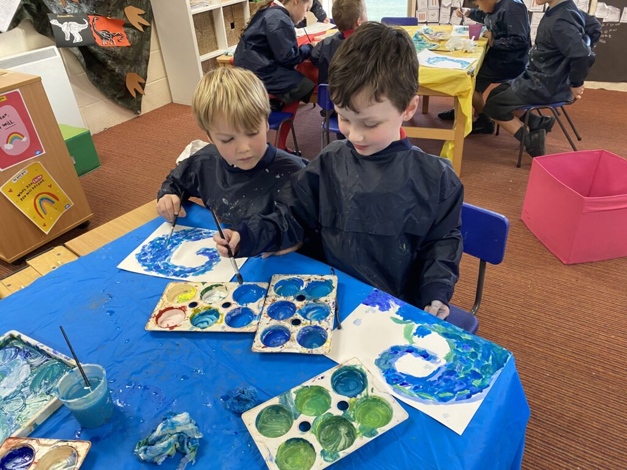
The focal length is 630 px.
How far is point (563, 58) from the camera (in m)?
2.643
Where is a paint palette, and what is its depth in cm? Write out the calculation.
Location: (208, 307)
Endpoints: (153, 312), (262, 302)
Span in pixels = √((262 − 153)² + (312 − 302)²) = 109 px
Actual span ≈ 20.8 cm
Depth = focal length × actual span / span in pixels = 630 × 20.8 / 109 = 120.2 cm
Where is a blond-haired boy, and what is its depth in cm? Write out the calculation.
Location: (229, 152)
Endpoints: (218, 216), (245, 71)
Span in pixels = √((245 − 218)² + (216 − 71)²) = 147 px
Actual span ≈ 34.8 cm
Depth = focal length × actual span / span in pixels = 630 × 34.8 / 147 = 149.1 cm
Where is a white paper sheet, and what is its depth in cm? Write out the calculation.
Location: (421, 358)
Endpoints: (343, 320), (488, 392)
Span in pixels = √((488 − 343)² + (392 − 320)²) = 162 px
Actual span ≈ 27.2 cm
Depth = focal length × actual span / span in pixels = 630 × 27.2 / 162 = 105.8 cm
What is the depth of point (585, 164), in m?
2.274
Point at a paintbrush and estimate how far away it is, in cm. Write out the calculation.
Location: (228, 248)
Endpoints: (210, 207), (242, 283)
Span in pixels = √((242 − 210)² + (283 − 207)²) = 82 px
Actual span ≈ 16.4 cm
Depth = focal length × actual span / span in pixels = 630 × 16.4 / 82 = 126.0 cm
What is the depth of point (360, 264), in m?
1.344
